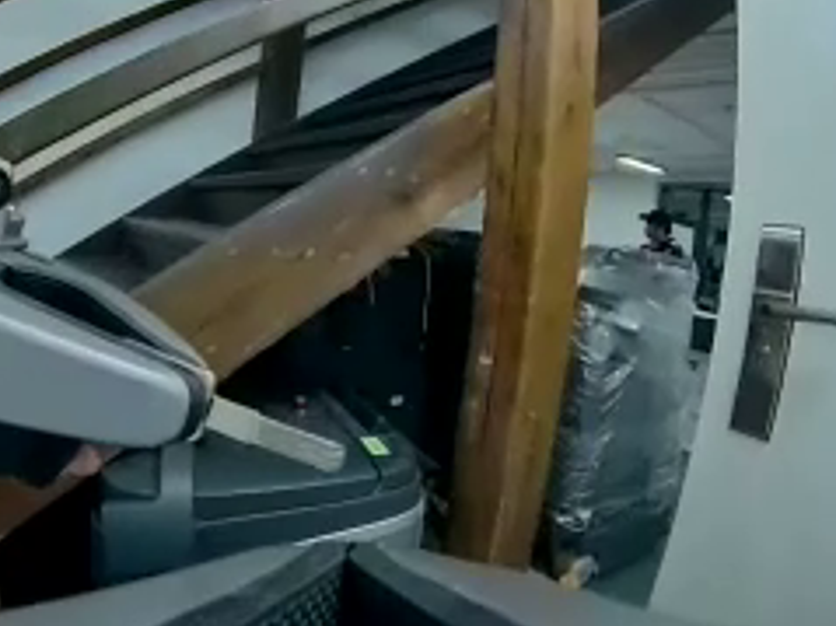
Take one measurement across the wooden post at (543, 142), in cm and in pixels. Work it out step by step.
True size ~ 19.9 cm
Opposite edges: (494, 139), (588, 146)
Size in pixels = sqrt((588 - 494)**2 + (146 - 139)**2) = 94 px
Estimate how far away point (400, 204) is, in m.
1.010
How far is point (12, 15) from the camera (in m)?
1.605
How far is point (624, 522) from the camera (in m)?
1.611
